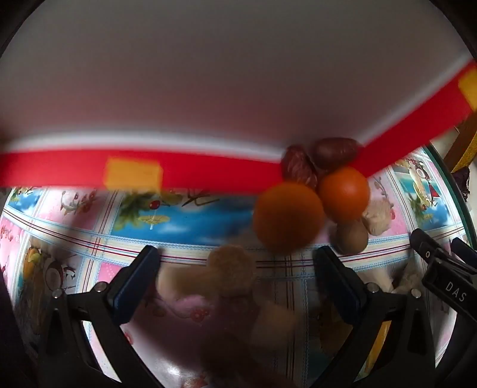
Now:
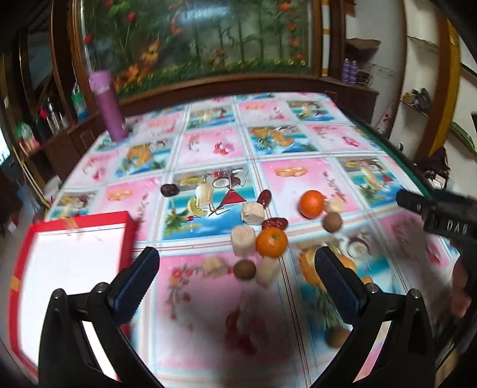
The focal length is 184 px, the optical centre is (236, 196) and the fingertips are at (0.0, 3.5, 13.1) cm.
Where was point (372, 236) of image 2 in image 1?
[417, 276]
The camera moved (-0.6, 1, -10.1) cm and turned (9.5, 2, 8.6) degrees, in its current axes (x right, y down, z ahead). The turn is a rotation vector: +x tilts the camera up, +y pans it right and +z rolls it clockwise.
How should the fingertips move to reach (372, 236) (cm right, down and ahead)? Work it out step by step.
Same point in image 1: (417, 276)
Lens distortion: too large to triangulate
Estimated depth: about 18.4 cm
Right of the camera: about 17.6 cm
Down from the camera: about 5.1 cm
Offset = (right, down, depth) - fingertips = (17.6, 5.1, 18.4) - (0.0, 3.5, 13.1) = (17.6, 1.6, 5.3) cm
Would the fingertips close on that exact spot? no
